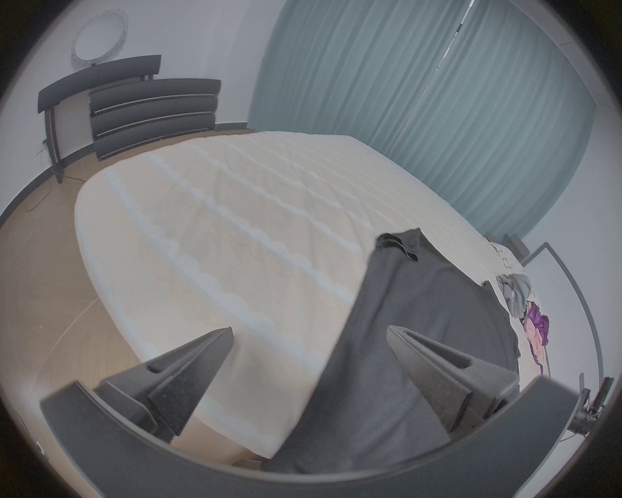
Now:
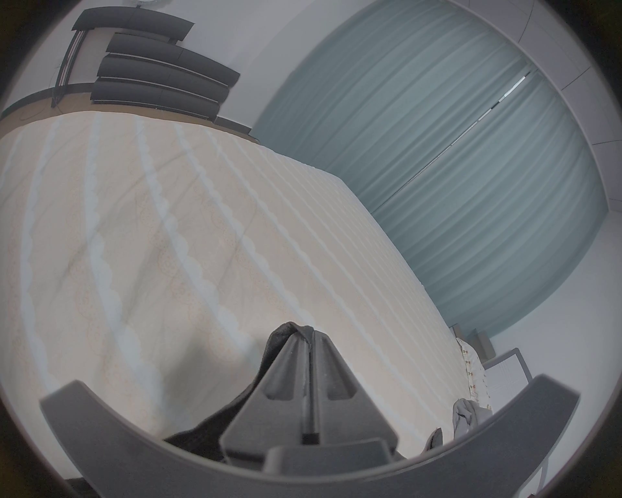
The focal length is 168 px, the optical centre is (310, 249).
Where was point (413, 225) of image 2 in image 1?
[423, 155]
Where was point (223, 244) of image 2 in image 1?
[346, 184]
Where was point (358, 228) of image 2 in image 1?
[385, 169]
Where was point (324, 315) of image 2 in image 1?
[396, 208]
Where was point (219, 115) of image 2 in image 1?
[216, 122]
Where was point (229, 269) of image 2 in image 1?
[356, 192]
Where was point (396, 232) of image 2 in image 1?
[410, 166]
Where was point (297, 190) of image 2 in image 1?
[342, 155]
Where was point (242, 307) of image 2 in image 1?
[370, 203]
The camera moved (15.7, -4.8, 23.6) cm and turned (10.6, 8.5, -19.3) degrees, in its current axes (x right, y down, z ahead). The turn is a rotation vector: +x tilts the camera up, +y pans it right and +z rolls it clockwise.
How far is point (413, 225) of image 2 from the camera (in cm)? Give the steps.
In image 1: (423, 155)
Lens distortion: too large to triangulate
Depth: about 118.1 cm
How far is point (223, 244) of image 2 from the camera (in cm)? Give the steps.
In image 1: (346, 184)
Lens distortion: too large to triangulate
Depth: about 17.2 cm
